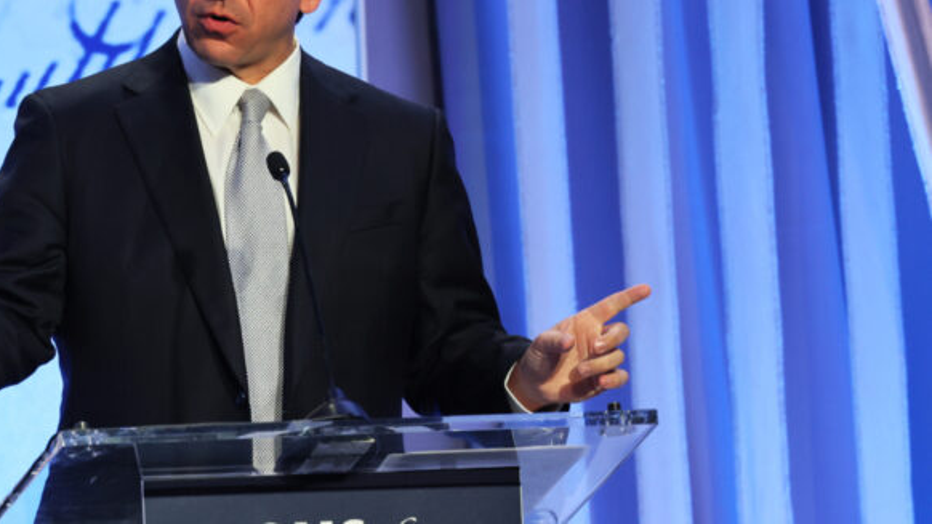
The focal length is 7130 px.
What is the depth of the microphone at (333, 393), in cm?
701.6
